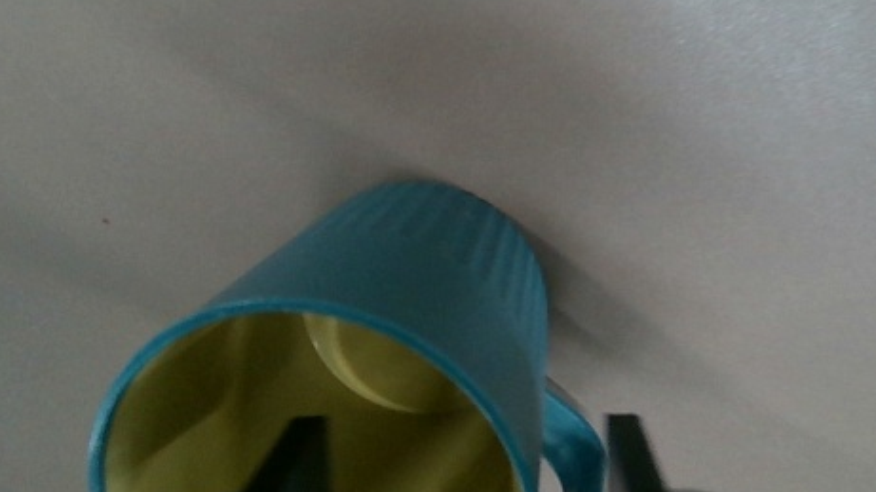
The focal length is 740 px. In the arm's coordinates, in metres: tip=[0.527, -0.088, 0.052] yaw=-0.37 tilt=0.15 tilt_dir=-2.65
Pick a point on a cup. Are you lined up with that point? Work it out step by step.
Cup: pixel (399, 367)
Where the gripper would land: (492, 344)
Offset right in the image ~ -0.027 m
Offset up in the image ~ -0.006 m
Image right, in the arm's axes = (cos(yaw), sin(yaw)) = (cos(-0.37), sin(-0.37)) = (0.932, -0.362)
Image up, in the arm's axes = (-sin(yaw), cos(yaw)) = (0.362, 0.932)
Move = offset right * image right + offset up * image up = -0.027 * (0.932, -0.362) + (-0.006) * (0.362, 0.932) = (-0.027, 0.004) m
New position = tip + move = (0.527, -0.088) + (-0.027, 0.004) = (0.500, -0.084) m
Length of the move = sqrt((-0.027)**2 + 0.004**2) = 0.027 m
Lined up (within 0.02 m)? 0.027 >= 0.02, so no
